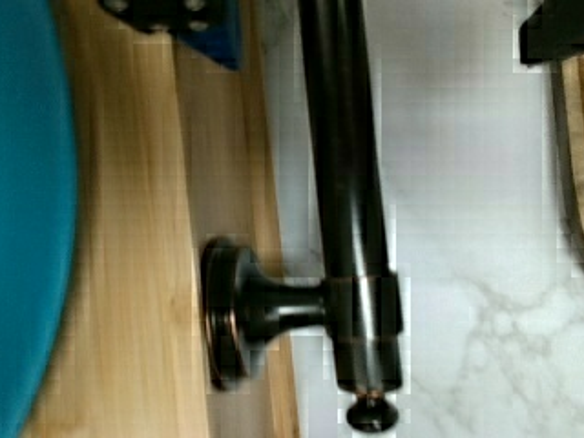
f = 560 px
What distance is the point at x=364, y=316 from the camera at?
=> approx. 17.9 centimetres
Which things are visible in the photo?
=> A dark bar with a round mounting base, a wooden surface, a rounded teal object, a white marbled surface and parts of dark objects at the edges are visible.
Say how far the point at x=364, y=316 is from the long black bar handle at pixel x=345, y=199.
=> approx. 3.7 centimetres
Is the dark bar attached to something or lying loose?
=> Attached to the wooden surface
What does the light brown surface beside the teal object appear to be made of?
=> Wood
Out of the point at x=265, y=141 and the point at x=208, y=145, which is closer in?
=> the point at x=208, y=145
Which one is less deep in the scene, the point at x=137, y=52 or the long black bar handle at pixel x=345, y=199?
=> the point at x=137, y=52
